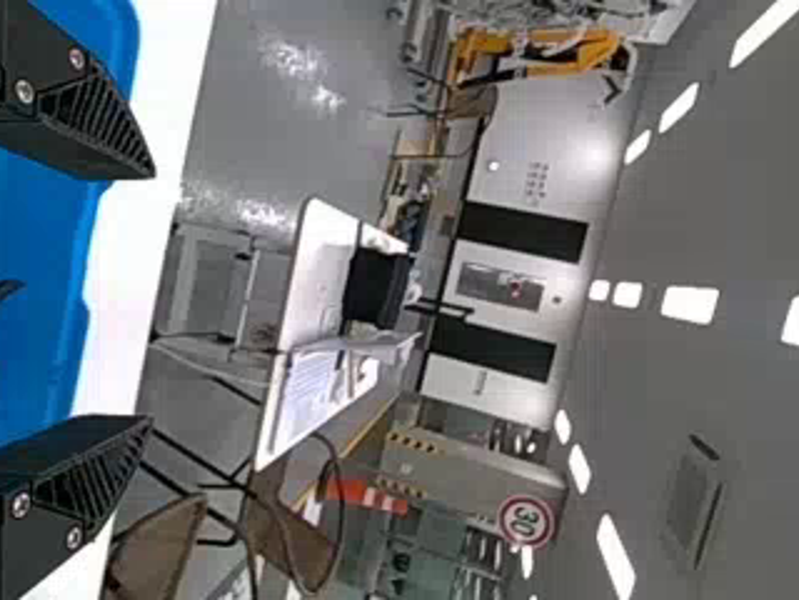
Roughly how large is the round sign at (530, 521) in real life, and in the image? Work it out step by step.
Real size ≈ 45.2 cm
Endpoints: (500, 521), (553, 521)
Apparent size = 553 − 500 = 53 px
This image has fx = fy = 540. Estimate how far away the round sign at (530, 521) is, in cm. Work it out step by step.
Distance = focal length × real size / apparent size = 540 × 45.2 / 53 = 460.5 cm
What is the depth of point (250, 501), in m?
1.916
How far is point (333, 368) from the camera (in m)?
1.540
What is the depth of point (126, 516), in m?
2.041
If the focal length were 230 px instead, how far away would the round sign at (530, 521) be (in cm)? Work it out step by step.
Distance = focal length × real size / apparent size = 230 × 45.2 / 53 = 196.2 cm
